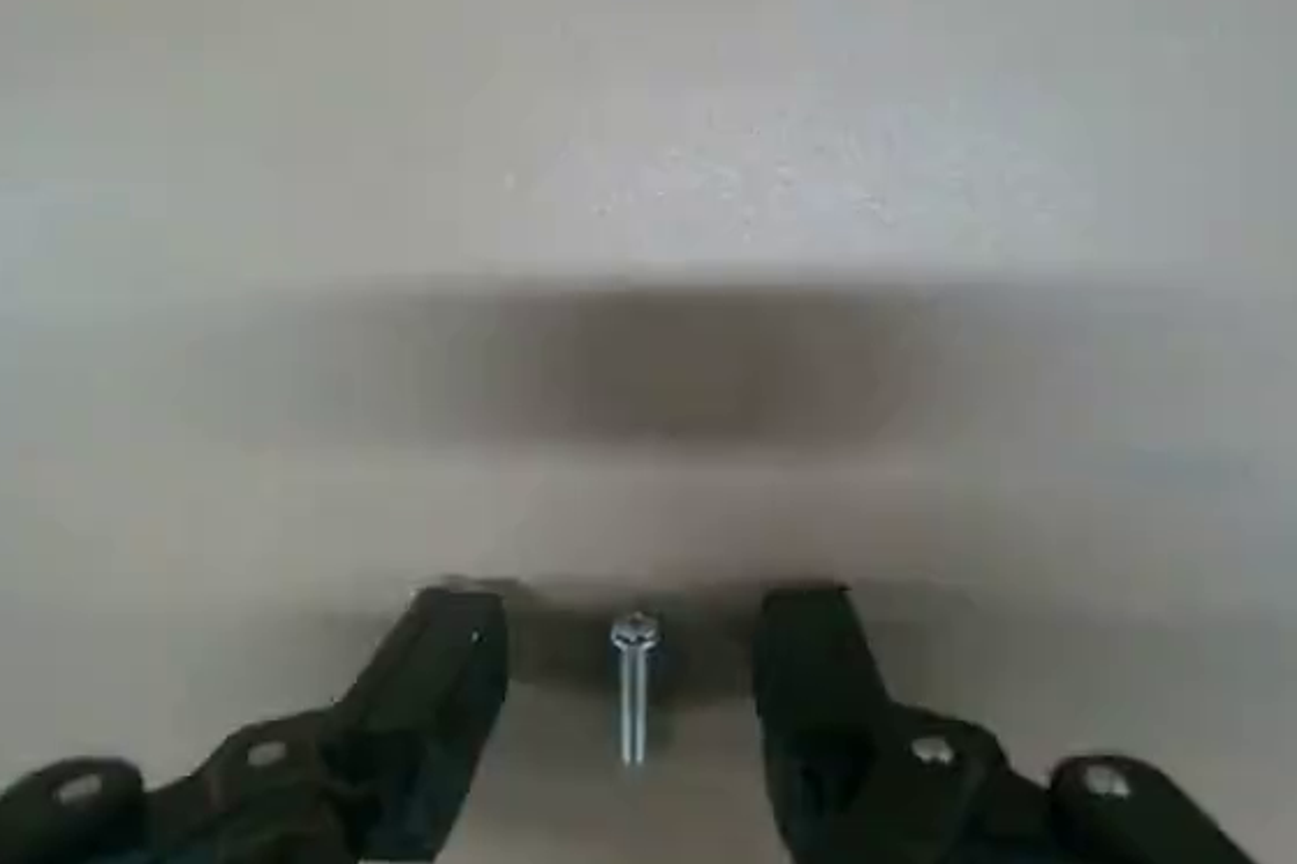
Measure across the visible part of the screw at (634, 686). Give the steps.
Physical size ≈ 3.0 cm
Edge pixels: (634, 612), (634, 765)
Apparent size = 765 - 612 = 153 px
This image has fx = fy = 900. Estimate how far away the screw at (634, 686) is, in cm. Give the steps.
Depth = focal length * physical size / apparent size = 900 * 3.0 / 153 = 17.6 cm
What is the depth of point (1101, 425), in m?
0.157
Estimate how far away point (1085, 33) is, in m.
0.152
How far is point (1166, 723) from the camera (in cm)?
16.0
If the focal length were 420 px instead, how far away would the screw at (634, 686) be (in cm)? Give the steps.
Depth = focal length * physical size / apparent size = 420 * 3.0 / 153 = 8.2 cm
